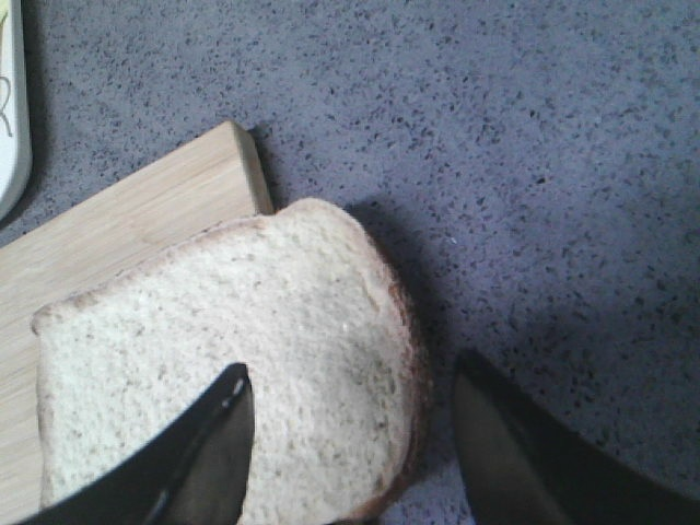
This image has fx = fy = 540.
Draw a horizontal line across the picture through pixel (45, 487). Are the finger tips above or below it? above
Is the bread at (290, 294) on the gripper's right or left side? left
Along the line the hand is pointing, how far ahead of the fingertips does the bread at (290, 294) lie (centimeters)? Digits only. 5.6
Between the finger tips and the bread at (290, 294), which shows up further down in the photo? the finger tips
